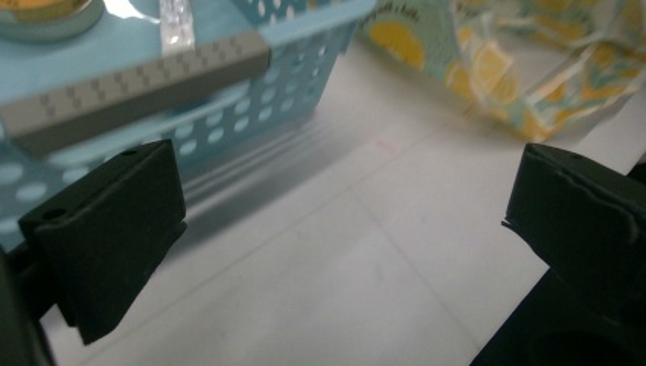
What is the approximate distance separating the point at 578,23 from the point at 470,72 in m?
0.172

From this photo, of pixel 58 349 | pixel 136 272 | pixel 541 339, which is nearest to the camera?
pixel 136 272

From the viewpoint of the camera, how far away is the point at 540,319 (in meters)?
0.180

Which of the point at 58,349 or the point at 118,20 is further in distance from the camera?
the point at 118,20

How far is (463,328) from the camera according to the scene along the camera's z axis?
170mm

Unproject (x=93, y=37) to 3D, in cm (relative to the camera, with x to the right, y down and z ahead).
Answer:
(-14.1, -9.0, 20.2)

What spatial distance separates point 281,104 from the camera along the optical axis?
0.604ft

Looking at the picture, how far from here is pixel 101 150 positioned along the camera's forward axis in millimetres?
121

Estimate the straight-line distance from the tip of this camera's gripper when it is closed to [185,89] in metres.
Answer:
0.056

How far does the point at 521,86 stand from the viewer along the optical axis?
0.273 metres

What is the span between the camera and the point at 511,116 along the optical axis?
0.770ft

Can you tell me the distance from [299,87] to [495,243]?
148 mm

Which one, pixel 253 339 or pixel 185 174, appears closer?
pixel 253 339

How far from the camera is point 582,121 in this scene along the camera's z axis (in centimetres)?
27.0

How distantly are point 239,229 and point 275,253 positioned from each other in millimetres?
22

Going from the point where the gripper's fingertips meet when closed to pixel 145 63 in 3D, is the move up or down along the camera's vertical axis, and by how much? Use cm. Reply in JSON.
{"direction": "up", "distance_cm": 3.3}

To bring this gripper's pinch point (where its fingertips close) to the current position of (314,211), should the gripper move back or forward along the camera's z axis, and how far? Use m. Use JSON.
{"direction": "forward", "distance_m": 0.076}

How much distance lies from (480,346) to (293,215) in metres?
0.118

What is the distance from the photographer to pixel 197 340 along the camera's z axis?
144 mm

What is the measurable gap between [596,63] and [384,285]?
30.3 centimetres

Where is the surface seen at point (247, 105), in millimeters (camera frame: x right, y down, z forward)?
(-37, -38, 164)

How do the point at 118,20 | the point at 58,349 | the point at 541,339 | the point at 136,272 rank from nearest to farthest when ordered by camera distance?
1. the point at 136,272
2. the point at 58,349
3. the point at 541,339
4. the point at 118,20

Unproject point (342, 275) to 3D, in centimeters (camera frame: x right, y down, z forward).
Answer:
(1.0, 4.7, 17.1)

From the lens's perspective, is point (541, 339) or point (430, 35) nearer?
point (541, 339)

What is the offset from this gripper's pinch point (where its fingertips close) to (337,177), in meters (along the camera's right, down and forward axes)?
(0.004, 0.001, 0.089)

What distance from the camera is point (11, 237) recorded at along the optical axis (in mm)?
129

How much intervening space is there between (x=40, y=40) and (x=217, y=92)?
0.502ft
